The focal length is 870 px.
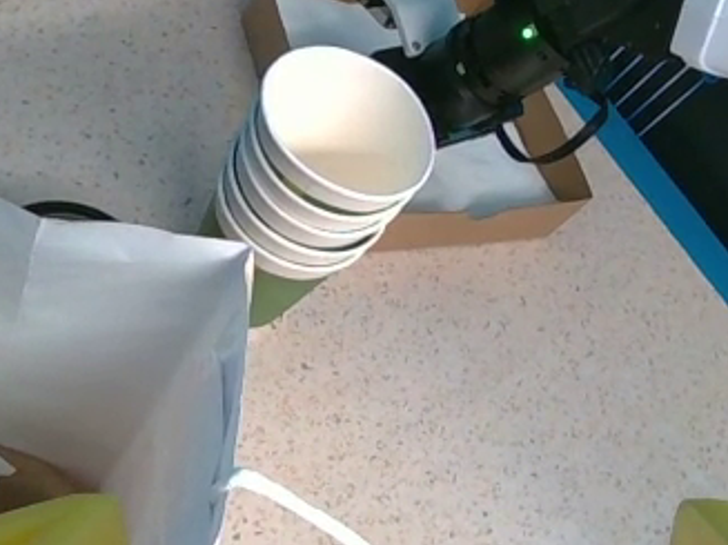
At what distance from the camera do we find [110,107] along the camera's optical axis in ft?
1.842

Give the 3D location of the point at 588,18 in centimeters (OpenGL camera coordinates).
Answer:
(11.3, 12.8, -42.6)

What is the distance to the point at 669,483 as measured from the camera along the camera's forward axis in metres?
0.622

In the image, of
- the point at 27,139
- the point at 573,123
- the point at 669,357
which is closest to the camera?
the point at 27,139

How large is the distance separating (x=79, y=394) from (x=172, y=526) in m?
0.105

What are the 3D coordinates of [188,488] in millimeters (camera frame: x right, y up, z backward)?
(-44, -53, -220)

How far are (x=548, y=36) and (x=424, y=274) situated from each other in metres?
0.215

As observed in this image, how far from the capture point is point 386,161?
0.419m

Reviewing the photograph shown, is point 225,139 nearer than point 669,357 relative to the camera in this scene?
Yes

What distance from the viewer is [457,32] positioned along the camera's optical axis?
1.632 ft

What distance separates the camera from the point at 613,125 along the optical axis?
816mm

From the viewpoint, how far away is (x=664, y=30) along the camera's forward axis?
405mm

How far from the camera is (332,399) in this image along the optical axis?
53.4 cm

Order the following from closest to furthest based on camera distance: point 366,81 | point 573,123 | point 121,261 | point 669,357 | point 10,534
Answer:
point 10,534 → point 121,261 → point 366,81 → point 669,357 → point 573,123

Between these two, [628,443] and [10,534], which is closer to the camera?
[10,534]

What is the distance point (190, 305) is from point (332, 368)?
301 mm

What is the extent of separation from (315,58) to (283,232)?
0.084m

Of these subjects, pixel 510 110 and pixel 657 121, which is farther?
pixel 657 121

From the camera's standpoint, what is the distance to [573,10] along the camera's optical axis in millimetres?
428

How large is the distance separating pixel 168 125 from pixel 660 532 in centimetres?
43.2

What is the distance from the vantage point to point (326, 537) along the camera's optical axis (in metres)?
0.489

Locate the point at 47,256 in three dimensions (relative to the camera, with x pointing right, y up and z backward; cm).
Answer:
(-8.3, 0.4, -23.0)

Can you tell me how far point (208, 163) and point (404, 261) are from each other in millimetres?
151
